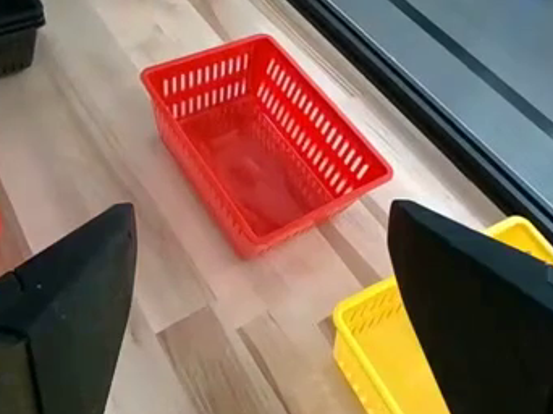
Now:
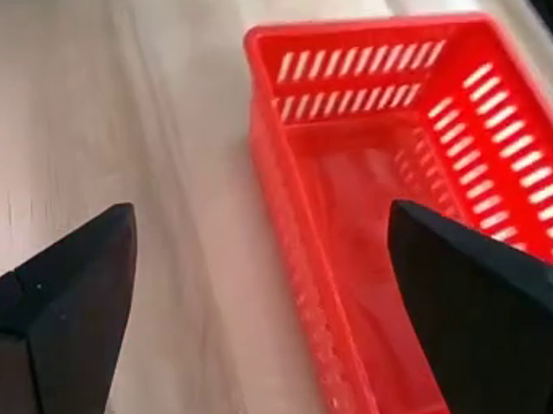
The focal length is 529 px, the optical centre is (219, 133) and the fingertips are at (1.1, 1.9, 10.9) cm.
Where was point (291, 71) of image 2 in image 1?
[170, 89]
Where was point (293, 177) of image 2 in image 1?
[190, 147]
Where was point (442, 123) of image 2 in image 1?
[264, 99]
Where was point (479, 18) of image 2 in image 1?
[262, 36]
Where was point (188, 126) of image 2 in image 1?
[122, 136]
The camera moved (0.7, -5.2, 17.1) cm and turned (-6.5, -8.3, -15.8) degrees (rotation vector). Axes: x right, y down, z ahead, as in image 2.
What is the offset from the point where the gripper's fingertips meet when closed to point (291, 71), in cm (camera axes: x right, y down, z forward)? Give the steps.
Match in image 1: (170, 89)
Lens distortion: small
With the camera's turn undone = (170, 89) rotated by (6.5, 8.3, 15.8) degrees = (268, 27)
Shift in y = 27 − 71 = -44 px
Pixels from centre = 27 − 133 = -106 px
Depth = (focal length × move down − pixels from centre × move ahead) ÷ shift = (529 × (-5.2) − (-106) × 17.1) ÷ (-44) = (-2750.8 − (-1812.6)) ÷ (-44) = -938.2 ÷ (-44) = 21.3 cm
Right of the camera = (x − centre x) × depth ÷ focal length = (291 − 219) × 21.3 ÷ 529 = 2.9 cm
Down from the camera = (y − centre y) × depth ÷ focal length = (71 − 133) × 21.3 ÷ 529 = -2.5 cm
From the fingertips = (right, down, depth) − fingertips = (2.9, -2.5, 21.3) − (1.1, 1.9, 10.9) = (1.8, -4.4, 10.4) cm
Between the fingers? no
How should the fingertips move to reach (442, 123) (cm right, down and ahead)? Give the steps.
Match in image 1: (264, 99)
Lens distortion: small
With the camera's turn undone = (264, 99) rotated by (6.5, 8.3, 15.8) degrees = (359, 62)
Shift in x = 359 − 442 = -83 px
Pixels from centre = 359 − 219 = 140 px
Depth = (focal length × move right − pixels from centre × move ahead) ÷ shift = (529 × 0.7 − 140 × 17.1) ÷ (-83) = (370.3 − 2394) ÷ (-83) = -2023.7 ÷ (-83) = 24.4 cm
Right of the camera = (x − centre x) × depth ÷ focal length = (442 − 219) × 24.4 ÷ 529 = 10.3 cm
Down from the camera = (y − centre y) × depth ÷ focal length = (123 − 133) × 24.4 ÷ 529 = -0.5 cm
From the fingertips = (right, down, depth) − fingertips = (10.3, -0.5, 24.4) − (1.1, 1.9, 10.9) = (9.2, -2.4, 13.5) cm
Between the fingers? no
